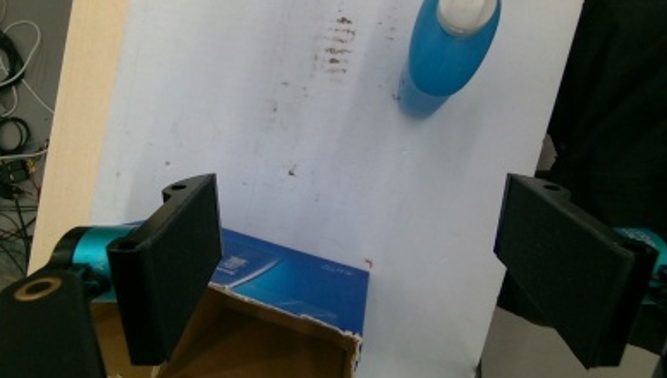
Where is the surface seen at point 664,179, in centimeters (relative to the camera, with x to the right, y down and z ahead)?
(33.8, -1.0, 38.5)

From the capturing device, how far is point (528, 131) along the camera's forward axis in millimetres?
401

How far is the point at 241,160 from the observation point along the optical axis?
0.440 metres

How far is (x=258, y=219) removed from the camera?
1.450 feet

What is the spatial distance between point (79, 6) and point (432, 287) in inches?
22.05

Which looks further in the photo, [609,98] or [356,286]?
[609,98]

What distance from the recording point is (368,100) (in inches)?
16.44

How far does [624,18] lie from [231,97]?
0.440 m

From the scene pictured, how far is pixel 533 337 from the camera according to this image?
875 mm

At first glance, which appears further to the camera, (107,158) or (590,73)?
(107,158)

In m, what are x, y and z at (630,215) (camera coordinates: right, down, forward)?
(0.315, 0.028, 0.400)

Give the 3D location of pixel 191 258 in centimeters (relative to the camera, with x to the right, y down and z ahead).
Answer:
(-3.3, 1.6, 8.5)

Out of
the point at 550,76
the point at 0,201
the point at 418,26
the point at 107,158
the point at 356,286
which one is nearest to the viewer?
the point at 418,26

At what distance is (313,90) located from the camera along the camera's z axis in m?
0.424

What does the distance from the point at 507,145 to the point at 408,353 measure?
0.259 meters

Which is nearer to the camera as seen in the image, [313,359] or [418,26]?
[418,26]

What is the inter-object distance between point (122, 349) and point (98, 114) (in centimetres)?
30.5

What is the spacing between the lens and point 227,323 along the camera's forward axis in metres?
0.417

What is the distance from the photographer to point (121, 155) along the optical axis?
1.501ft

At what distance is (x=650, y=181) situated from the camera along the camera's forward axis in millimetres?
389

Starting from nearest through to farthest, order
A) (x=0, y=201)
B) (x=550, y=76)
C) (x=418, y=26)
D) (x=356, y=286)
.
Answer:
(x=418, y=26) → (x=356, y=286) → (x=550, y=76) → (x=0, y=201)

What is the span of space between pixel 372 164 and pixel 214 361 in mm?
257

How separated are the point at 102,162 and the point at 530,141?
0.505m
